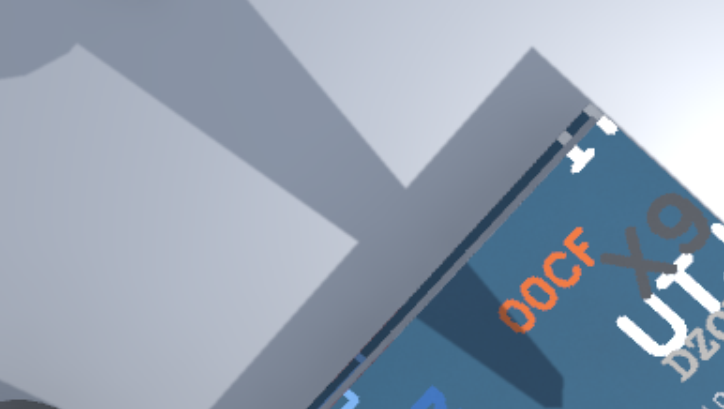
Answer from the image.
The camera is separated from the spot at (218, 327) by 21cm.
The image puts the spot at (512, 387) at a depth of 18cm.
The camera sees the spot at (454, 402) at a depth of 18cm.
